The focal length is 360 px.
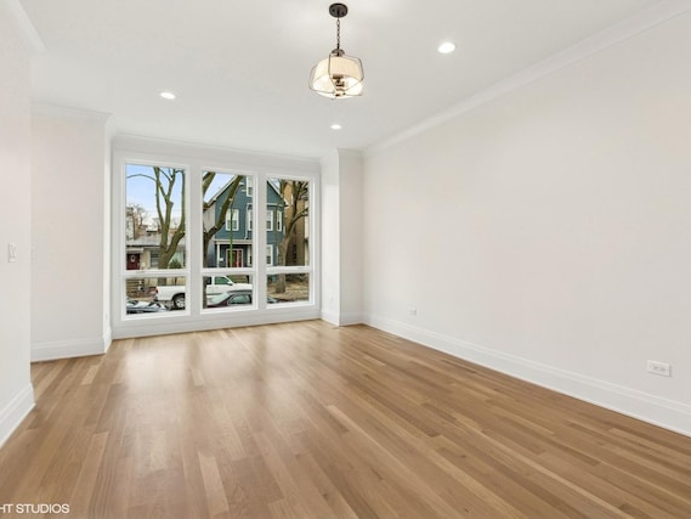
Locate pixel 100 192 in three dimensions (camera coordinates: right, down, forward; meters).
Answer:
(-2.92, -0.80, 4.45)

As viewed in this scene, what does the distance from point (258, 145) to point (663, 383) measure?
546cm

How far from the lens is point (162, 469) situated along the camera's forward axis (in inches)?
82.0

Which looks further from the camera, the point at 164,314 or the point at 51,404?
the point at 164,314

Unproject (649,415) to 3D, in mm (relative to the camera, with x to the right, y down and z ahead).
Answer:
(2173, 1111, 2517)

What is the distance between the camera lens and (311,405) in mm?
2924

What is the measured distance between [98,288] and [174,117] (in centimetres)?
226

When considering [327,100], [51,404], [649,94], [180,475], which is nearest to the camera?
[180,475]

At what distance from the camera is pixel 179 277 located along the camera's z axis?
18.8ft

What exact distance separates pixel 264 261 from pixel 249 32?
12.7 feet

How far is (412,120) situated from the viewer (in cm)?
462

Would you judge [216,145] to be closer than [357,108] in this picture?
No

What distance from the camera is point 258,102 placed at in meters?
4.08

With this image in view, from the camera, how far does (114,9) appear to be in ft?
8.39

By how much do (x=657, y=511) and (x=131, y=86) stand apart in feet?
16.6

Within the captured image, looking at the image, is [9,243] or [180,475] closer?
[180,475]

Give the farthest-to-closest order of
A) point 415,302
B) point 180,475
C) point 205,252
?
point 205,252 > point 415,302 > point 180,475

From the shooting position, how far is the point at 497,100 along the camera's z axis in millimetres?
3681

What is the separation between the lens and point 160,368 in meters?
3.90

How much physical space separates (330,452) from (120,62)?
3613 mm

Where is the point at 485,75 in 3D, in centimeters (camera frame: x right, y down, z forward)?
(134, -175, 342)

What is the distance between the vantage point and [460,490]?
72.6 inches

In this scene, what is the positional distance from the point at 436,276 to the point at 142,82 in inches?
149
